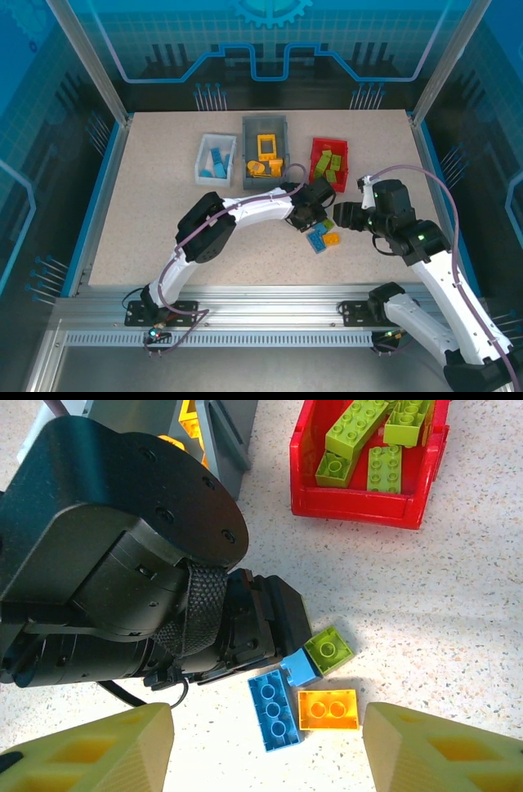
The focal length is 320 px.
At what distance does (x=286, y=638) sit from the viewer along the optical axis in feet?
0.726

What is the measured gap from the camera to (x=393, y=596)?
0.294 meters

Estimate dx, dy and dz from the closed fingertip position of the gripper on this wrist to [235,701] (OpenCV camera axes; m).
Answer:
(-0.029, 0.065, 0.220)

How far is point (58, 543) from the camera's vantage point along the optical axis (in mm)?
86

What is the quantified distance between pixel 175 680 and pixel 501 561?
11.11 inches

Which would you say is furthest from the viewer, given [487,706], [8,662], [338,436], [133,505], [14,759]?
[338,436]

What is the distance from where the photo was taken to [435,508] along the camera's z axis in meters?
0.304

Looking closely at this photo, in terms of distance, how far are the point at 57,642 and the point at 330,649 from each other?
0.209 meters

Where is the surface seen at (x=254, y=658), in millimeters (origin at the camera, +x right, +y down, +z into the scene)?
(-5, 36, 193)

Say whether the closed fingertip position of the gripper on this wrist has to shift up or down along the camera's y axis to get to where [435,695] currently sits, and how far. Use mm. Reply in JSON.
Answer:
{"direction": "down", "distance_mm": 45}

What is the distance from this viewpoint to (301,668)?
0.888 ft

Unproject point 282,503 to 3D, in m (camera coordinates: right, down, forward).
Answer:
(0.022, -0.107, 0.361)

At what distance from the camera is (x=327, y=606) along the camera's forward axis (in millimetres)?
310

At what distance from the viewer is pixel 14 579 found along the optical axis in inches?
3.67

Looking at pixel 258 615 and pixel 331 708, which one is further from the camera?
pixel 331 708

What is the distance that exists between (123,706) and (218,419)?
315mm

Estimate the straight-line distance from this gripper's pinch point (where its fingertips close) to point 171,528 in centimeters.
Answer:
6.3

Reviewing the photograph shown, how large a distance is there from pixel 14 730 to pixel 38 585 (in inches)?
16.26

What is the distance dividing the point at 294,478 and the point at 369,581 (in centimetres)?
12.0

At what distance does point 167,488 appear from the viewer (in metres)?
0.103

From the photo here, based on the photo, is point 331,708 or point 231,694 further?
point 231,694

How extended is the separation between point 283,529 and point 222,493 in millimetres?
228

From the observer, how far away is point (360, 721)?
0.890 ft

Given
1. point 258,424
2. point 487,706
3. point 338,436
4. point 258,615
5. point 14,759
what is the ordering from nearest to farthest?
point 14,759 < point 258,615 < point 487,706 < point 338,436 < point 258,424

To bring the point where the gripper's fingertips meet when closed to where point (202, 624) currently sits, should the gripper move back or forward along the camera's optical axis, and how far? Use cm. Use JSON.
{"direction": "forward", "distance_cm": 3.7}

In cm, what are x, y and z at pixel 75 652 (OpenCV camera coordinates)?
(-8.1, 2.3, 13.8)

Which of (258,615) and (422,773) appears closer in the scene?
(422,773)
